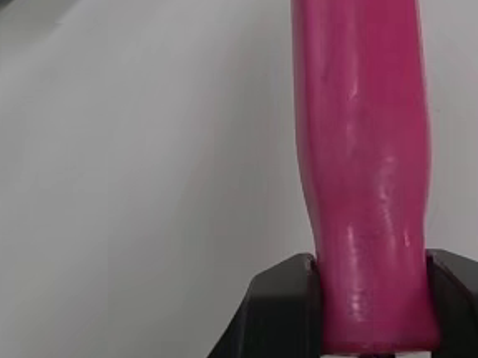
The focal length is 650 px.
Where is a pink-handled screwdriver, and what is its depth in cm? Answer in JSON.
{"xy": [360, 93], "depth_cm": 9.6}
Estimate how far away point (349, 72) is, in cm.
9.6
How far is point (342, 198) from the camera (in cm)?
9.3
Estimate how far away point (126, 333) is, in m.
0.15
